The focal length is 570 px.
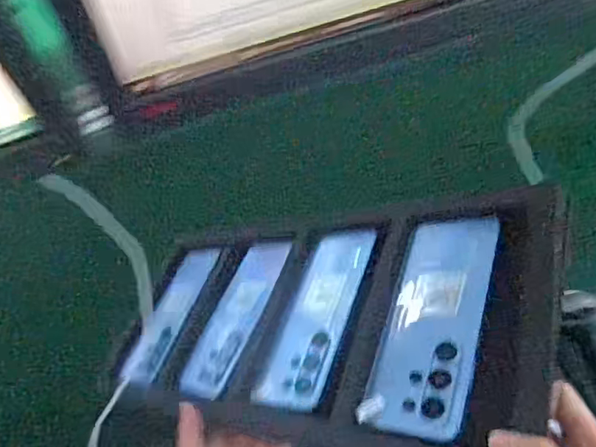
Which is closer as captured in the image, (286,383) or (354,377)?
(286,383)

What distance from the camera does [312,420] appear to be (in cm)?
56.1

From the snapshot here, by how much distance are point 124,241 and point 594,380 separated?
498 millimetres

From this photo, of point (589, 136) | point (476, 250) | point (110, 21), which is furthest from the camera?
point (589, 136)

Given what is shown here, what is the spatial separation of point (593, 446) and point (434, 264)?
0.16 meters

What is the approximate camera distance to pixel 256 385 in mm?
487

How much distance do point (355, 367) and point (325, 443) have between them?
0.08 metres

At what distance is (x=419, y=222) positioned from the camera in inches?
19.00

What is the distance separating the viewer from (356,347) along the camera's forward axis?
0.57 m

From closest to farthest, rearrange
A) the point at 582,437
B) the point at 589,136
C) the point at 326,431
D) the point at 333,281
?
the point at 582,437 → the point at 333,281 → the point at 326,431 → the point at 589,136

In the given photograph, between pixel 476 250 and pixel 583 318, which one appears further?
pixel 583 318

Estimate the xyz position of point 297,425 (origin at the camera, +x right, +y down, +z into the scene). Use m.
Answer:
(-0.001, 0.199, 0.558)

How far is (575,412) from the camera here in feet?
1.18

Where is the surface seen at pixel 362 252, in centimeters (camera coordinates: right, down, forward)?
(5.7, 2.6, 50.1)

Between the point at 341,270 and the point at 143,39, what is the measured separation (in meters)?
0.30

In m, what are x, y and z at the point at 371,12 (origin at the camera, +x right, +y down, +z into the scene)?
(0.041, -0.116, 0.312)

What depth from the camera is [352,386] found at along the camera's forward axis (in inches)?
22.32

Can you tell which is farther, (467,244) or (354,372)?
(354,372)

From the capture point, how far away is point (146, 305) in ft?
1.59

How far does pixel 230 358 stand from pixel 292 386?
88 millimetres

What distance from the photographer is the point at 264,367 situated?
0.49 m

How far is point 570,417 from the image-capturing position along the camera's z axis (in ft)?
1.19
